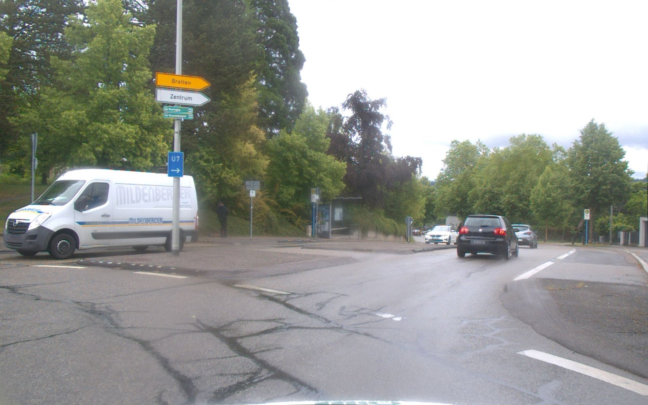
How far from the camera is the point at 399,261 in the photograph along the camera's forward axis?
53.1 feet

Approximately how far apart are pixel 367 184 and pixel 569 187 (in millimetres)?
20509

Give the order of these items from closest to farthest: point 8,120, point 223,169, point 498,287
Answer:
point 498,287 → point 8,120 → point 223,169

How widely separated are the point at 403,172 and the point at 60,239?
122ft

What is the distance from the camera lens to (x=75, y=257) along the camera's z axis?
14911mm

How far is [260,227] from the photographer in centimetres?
3302

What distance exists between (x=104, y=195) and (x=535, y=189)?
2504 inches

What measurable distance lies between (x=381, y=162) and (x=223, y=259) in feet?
109

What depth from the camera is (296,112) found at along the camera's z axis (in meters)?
48.5

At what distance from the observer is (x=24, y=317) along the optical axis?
7159 mm

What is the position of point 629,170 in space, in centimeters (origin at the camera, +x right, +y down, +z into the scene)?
(2712, -249, 4925)

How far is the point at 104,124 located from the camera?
24.6 metres

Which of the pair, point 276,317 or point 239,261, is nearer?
point 276,317

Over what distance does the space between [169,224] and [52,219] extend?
12.2 feet

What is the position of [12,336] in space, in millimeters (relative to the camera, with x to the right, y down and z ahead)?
(-3544, 1466, 6101)

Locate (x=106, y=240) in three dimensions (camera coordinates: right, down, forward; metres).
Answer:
(-6.28, 1.11, 15.37)

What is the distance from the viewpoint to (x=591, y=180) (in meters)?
49.7

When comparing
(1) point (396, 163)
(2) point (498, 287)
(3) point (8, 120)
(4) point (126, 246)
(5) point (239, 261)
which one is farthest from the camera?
(1) point (396, 163)

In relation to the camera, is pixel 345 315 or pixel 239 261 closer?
pixel 345 315

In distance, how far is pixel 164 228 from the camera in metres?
17.0

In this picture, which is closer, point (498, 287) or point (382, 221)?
point (498, 287)

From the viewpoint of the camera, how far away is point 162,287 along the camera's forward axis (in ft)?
31.9

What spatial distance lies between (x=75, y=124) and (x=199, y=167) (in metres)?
7.99
